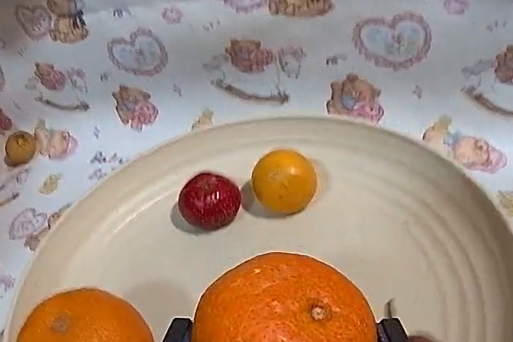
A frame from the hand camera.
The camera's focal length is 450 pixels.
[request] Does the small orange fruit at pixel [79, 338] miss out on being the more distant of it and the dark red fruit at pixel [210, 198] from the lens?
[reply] Yes.
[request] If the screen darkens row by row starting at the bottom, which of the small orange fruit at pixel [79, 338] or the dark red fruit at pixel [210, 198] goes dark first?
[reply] The small orange fruit.
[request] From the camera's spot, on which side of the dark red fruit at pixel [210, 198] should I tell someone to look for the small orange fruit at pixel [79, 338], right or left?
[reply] Left.
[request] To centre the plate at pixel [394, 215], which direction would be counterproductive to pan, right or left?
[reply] Left.
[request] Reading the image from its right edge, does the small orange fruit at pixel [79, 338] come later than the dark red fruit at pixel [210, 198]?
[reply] Yes.
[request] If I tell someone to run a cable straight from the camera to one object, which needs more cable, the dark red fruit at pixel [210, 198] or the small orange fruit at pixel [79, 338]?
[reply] The dark red fruit.
